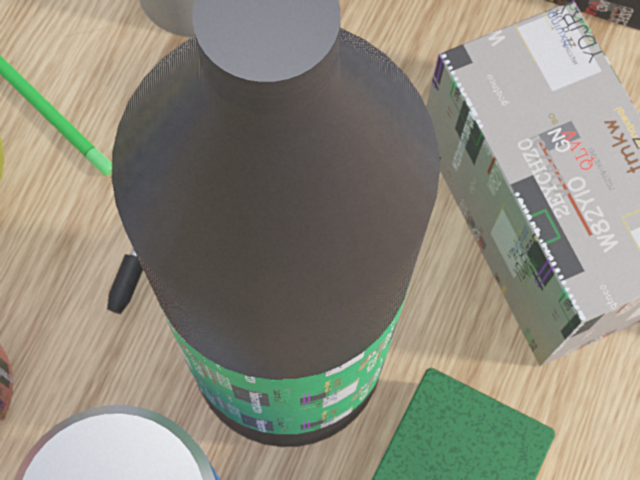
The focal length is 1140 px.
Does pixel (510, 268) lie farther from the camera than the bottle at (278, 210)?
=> yes
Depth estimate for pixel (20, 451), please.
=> 510 mm
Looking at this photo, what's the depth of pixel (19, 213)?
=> 545 mm
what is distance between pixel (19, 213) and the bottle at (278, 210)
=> 311 mm
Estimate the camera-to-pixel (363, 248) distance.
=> 283 mm
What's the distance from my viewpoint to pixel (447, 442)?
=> 477 mm
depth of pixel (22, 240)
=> 541 mm
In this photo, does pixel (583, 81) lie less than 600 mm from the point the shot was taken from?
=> yes
